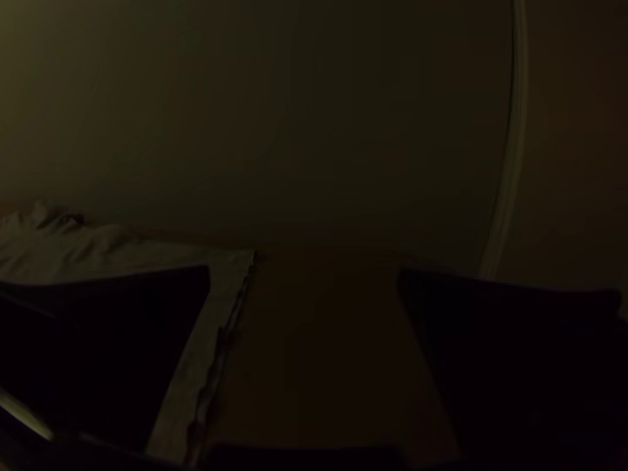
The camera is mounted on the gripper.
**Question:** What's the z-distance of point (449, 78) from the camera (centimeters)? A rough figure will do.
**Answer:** 51 centimeters

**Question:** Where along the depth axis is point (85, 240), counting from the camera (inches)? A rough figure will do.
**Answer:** 17 inches

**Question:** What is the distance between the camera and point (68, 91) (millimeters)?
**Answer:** 468 millimeters

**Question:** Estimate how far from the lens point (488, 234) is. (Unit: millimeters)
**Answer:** 642 millimeters

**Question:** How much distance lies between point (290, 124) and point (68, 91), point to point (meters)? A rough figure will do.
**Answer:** 0.56 meters

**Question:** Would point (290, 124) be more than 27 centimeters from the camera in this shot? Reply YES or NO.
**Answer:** YES

